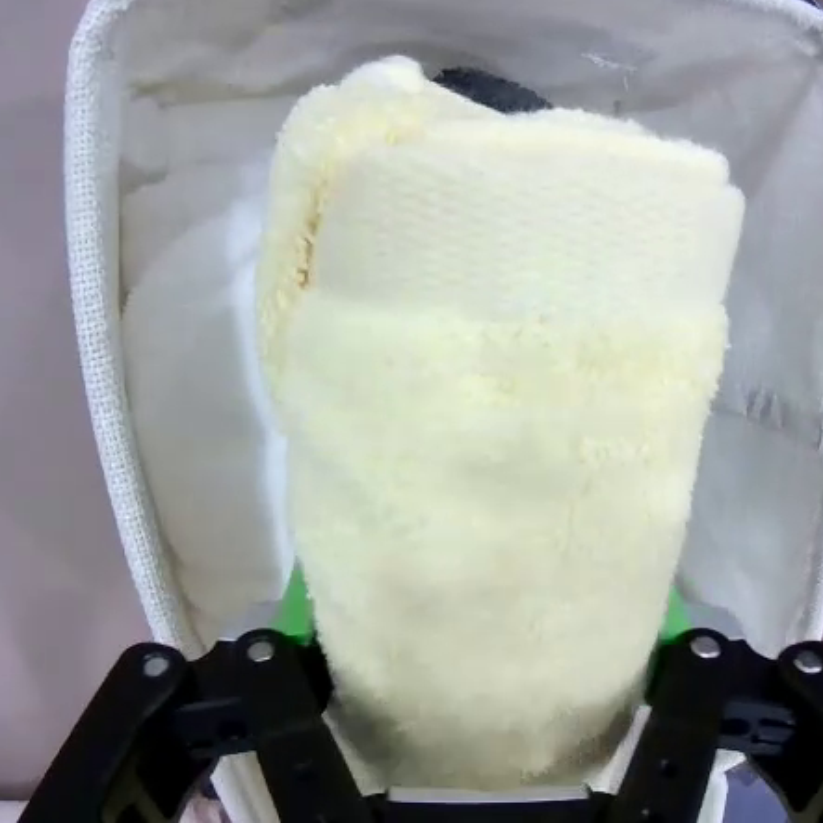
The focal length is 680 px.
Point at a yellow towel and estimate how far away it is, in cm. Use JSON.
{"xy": [491, 454], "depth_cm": 8.6}
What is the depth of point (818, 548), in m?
0.23
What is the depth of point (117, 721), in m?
0.08
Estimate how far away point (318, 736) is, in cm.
8.2
